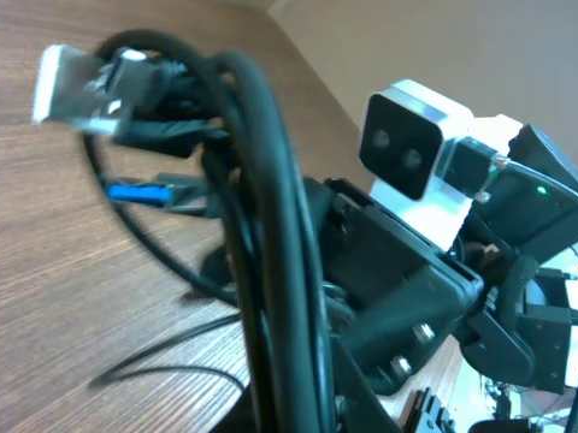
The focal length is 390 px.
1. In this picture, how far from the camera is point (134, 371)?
~321 mm
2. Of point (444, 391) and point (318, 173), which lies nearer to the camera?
point (444, 391)
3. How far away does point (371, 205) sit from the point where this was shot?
~196 mm
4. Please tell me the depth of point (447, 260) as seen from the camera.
~177 mm
